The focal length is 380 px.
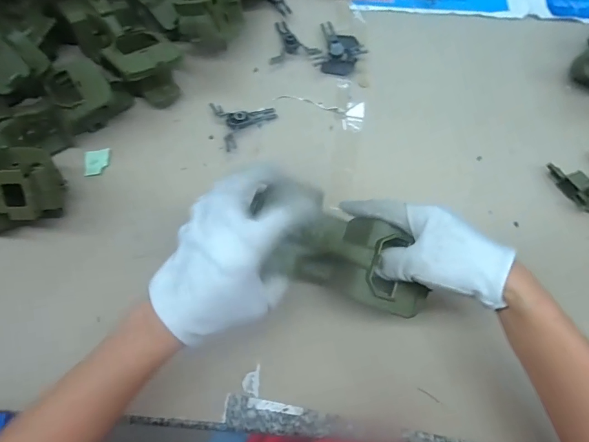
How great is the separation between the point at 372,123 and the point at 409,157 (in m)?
0.065

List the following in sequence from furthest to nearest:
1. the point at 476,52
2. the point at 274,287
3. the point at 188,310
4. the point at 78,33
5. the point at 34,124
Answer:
the point at 476,52, the point at 78,33, the point at 34,124, the point at 274,287, the point at 188,310

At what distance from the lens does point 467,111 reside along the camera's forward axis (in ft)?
1.614

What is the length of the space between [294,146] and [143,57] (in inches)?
8.09

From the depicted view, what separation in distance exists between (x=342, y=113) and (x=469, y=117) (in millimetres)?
163

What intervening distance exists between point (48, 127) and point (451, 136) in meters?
0.480

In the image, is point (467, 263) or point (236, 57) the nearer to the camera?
point (467, 263)

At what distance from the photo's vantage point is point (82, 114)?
0.439 m

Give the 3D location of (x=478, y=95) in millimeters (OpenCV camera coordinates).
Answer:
(243, -165, 504)

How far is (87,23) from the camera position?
480 mm

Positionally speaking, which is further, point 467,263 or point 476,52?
point 476,52

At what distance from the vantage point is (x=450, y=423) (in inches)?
15.75

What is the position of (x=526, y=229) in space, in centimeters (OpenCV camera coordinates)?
(27.0, 0.9, 44.3)

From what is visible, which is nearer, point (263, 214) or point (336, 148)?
point (263, 214)

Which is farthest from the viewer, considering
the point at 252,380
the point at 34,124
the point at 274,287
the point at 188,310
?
the point at 34,124

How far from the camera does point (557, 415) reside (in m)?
0.295

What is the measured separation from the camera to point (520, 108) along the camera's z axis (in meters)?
0.492

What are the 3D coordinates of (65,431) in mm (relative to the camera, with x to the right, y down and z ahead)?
(-158, 145, 263)

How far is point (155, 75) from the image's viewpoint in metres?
0.452

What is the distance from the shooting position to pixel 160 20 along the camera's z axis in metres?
0.491

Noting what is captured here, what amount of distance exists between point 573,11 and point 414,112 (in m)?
0.318

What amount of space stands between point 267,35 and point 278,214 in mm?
354

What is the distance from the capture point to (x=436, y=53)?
1.748 feet
